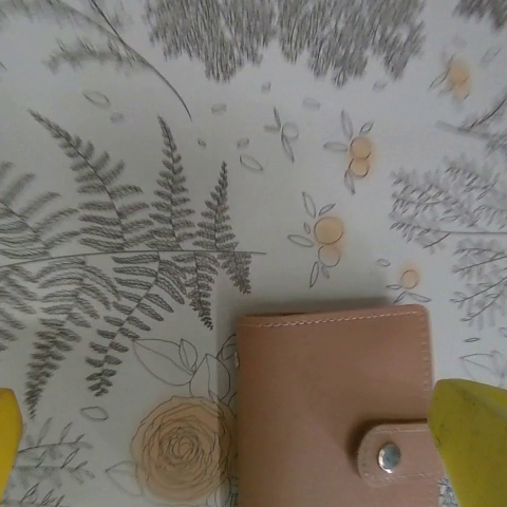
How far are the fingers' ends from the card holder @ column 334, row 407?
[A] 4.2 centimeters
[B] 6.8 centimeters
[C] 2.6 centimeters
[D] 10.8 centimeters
[B] 6.8 centimeters

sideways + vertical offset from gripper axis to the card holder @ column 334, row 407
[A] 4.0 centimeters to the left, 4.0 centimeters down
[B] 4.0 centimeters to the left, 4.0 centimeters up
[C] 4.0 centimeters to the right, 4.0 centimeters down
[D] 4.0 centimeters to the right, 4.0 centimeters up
[C] 4.0 centimeters to the right, 4.0 centimeters down

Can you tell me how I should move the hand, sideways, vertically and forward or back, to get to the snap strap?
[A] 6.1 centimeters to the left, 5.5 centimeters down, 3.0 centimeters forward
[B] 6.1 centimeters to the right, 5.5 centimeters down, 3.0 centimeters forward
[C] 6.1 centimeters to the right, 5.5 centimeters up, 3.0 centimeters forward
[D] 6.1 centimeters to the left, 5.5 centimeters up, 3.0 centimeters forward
[B] 6.1 centimeters to the right, 5.5 centimeters down, 3.0 centimeters forward

